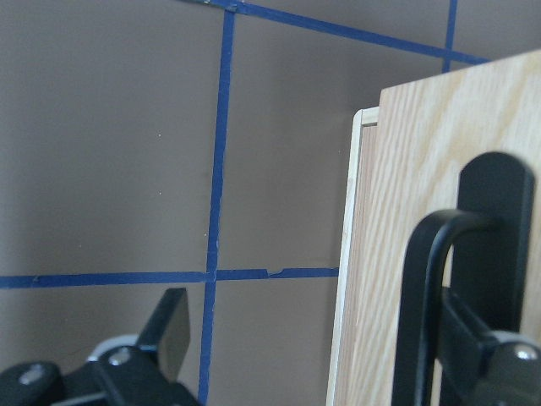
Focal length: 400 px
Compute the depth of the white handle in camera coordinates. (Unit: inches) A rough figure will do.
I don't see any white handle in this image.
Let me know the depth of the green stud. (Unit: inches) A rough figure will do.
The camera can't see the green stud from here.
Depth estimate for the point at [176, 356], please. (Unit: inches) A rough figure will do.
5 inches
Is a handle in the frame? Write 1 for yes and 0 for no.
1
